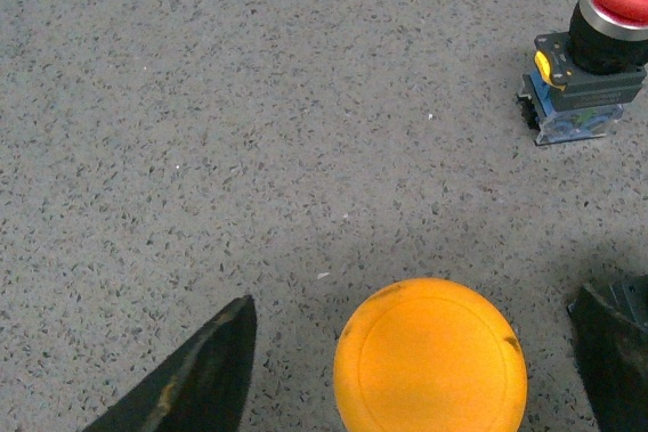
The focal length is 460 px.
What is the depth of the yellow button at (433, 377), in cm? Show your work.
Real span: about 3.7 cm
Edges: (334, 377), (526, 377)
Apparent span = 526 - 334 = 192 px
Depth = focal length * real span / apparent span = 460 * 3.7 / 192 = 8.9 cm
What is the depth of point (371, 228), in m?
0.18
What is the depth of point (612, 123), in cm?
19.3
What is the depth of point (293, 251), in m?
0.18
